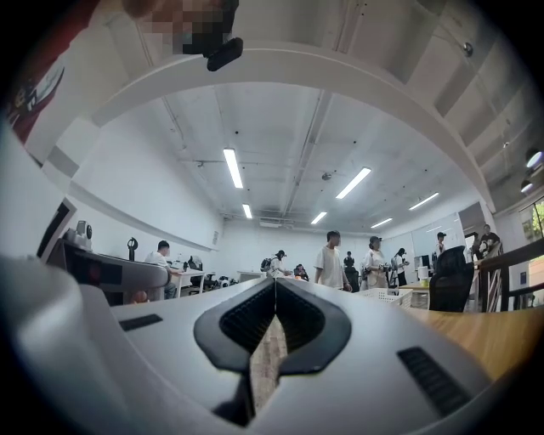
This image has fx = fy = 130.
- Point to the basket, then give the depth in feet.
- [382, 295], 1.9 ft
